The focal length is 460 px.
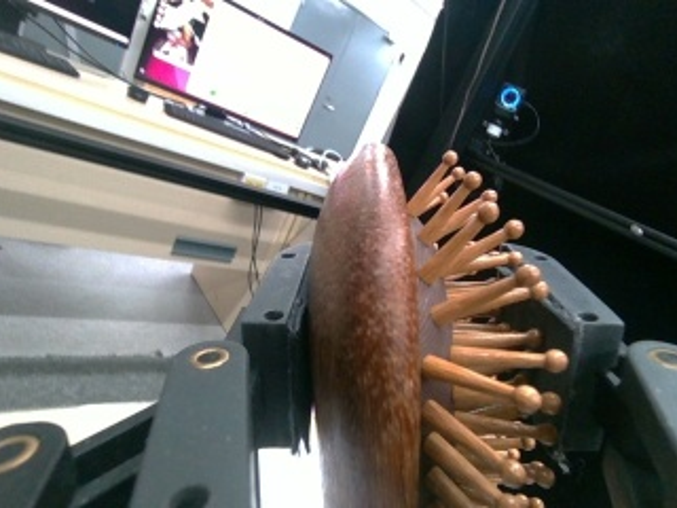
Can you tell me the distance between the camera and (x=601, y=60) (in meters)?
1.207

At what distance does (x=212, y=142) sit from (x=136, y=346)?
28.38 inches

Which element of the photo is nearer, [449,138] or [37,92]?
[37,92]

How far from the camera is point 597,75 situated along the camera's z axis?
121.7cm

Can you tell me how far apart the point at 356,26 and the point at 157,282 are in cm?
358.1

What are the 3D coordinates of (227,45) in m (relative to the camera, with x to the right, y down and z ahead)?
(-0.374, -0.707, 1.571)

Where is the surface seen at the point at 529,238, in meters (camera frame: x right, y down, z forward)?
(0.574, -0.048, 1.343)

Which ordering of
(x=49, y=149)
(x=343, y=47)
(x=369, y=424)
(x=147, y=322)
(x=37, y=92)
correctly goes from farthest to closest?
(x=343, y=47) → (x=147, y=322) → (x=37, y=92) → (x=49, y=149) → (x=369, y=424)

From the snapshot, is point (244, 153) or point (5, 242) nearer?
point (244, 153)

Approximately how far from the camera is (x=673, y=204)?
104.0 cm

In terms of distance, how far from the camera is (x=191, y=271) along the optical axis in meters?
2.167

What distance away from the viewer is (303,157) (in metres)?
1.713

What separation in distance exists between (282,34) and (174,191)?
2.278ft

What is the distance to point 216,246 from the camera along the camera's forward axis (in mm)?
1565

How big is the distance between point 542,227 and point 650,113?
1.283ft

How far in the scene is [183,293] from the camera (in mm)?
1983

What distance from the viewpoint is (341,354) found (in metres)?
0.073
